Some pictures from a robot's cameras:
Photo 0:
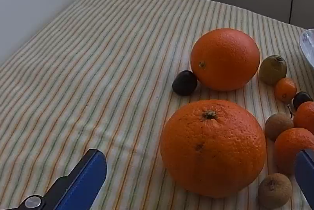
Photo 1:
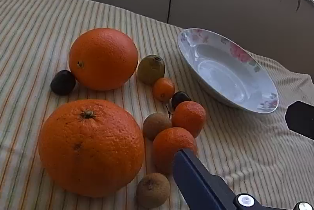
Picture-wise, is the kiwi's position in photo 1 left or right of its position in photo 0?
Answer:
left
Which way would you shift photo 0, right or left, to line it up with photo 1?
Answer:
left
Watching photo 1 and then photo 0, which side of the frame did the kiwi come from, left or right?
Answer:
left
